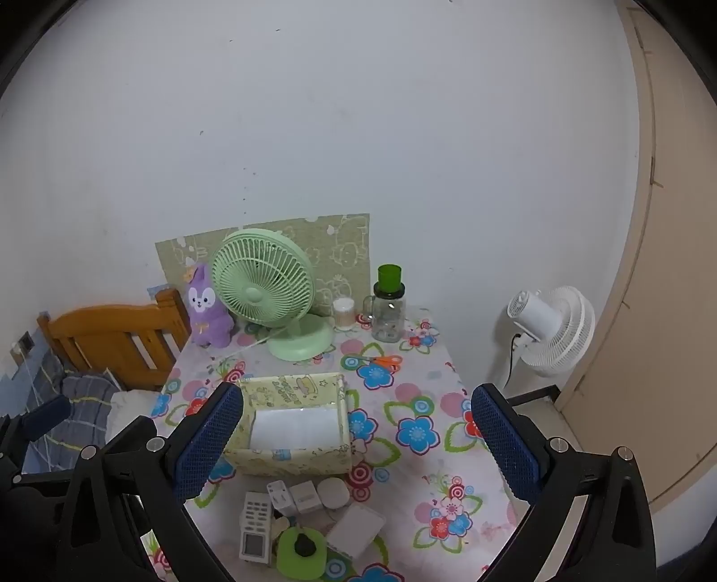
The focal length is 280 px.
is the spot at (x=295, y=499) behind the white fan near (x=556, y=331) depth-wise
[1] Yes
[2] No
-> 2
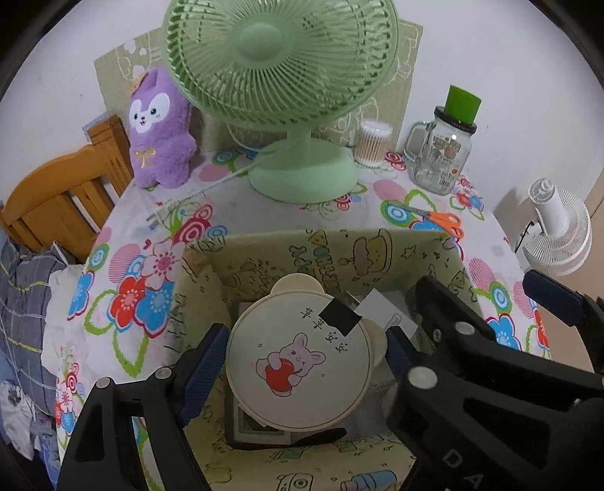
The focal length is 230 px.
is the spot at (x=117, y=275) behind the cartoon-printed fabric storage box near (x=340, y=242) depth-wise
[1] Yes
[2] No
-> 1
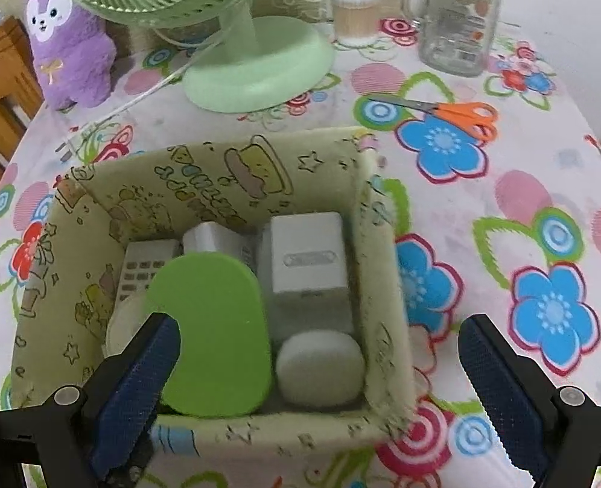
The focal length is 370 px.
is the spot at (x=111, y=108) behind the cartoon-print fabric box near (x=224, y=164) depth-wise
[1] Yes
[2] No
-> 1
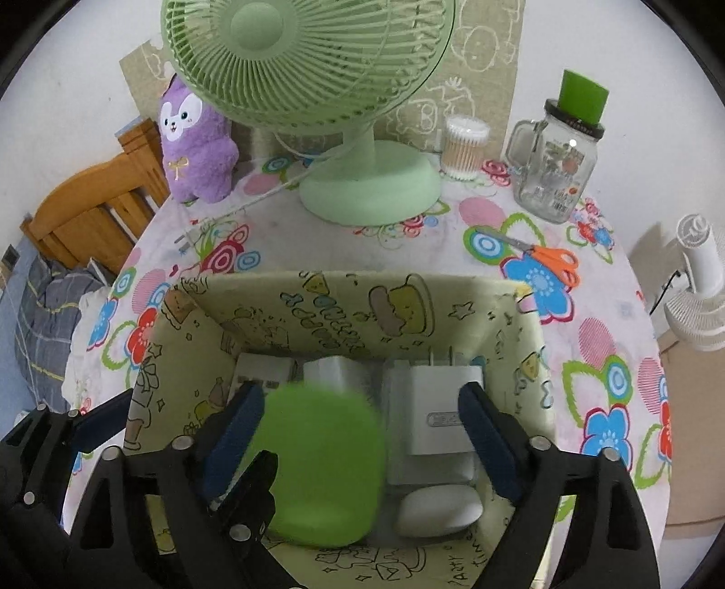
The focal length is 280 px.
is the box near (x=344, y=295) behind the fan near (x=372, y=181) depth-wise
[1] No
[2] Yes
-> 1
